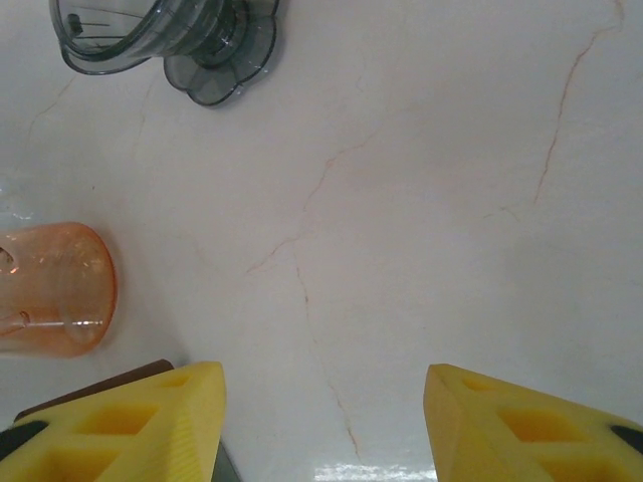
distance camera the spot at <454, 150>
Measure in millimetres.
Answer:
approx. 186 mm
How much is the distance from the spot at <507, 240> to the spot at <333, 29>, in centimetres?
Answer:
approx. 15 cm
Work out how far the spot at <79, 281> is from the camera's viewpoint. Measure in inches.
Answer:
approx. 11 in
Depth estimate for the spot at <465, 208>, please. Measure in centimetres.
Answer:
approx. 18 cm
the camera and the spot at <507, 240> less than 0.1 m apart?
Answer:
no
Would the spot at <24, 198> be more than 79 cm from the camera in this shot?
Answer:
no
